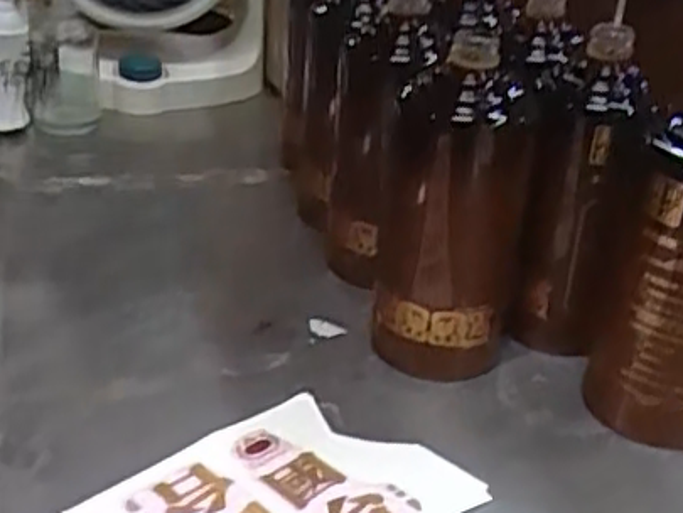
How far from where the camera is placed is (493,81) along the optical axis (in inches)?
19.84

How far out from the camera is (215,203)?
72.6 cm

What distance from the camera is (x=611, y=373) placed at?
51.0 cm

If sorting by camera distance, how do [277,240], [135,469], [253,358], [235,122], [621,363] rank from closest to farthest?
[135,469] → [621,363] → [253,358] → [277,240] → [235,122]

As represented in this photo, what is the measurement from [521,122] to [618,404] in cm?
16.2

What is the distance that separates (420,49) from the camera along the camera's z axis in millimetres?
600

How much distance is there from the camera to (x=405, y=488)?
45.7cm

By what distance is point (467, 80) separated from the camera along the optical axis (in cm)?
49.2

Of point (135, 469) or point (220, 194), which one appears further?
point (220, 194)

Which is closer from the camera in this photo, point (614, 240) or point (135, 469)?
point (135, 469)

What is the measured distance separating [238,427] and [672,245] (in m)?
0.237

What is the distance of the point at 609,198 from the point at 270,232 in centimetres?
26.7

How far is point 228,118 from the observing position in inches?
36.89

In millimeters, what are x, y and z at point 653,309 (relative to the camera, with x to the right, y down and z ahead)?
(160, 27, 480)

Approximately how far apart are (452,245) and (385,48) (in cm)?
13.7

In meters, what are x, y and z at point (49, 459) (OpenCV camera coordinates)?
(-0.141, 0.098, 0.460)

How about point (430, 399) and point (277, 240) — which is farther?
point (277, 240)

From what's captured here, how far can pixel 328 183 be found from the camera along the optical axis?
66.5cm

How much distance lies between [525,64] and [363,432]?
266mm

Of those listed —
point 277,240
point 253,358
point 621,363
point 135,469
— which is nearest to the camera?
point 135,469

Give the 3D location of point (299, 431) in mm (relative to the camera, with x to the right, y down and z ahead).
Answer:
(-22, 91, 491)

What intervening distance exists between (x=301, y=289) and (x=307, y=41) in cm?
20.7

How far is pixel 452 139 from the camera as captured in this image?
0.500m
